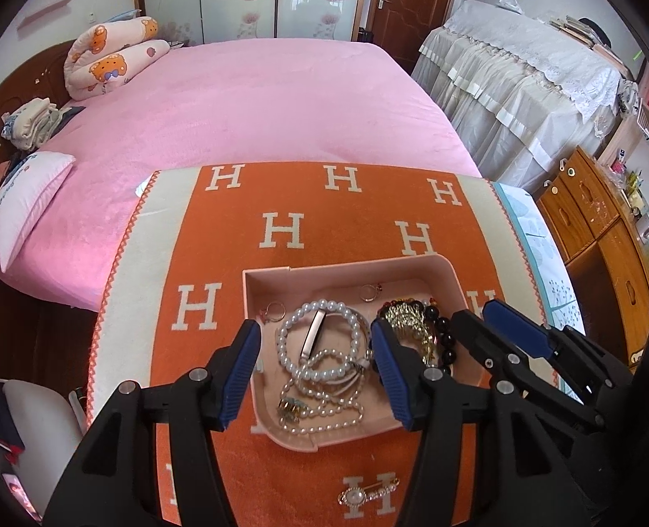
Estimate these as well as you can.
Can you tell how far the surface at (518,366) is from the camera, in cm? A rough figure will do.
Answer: 8 centimetres
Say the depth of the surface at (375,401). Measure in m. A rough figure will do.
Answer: 0.19 metres
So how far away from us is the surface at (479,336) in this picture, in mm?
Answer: 113 millimetres
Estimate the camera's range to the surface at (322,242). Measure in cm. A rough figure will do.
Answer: 26 centimetres
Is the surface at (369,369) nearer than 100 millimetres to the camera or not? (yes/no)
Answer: no
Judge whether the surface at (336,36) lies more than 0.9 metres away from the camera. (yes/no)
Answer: yes
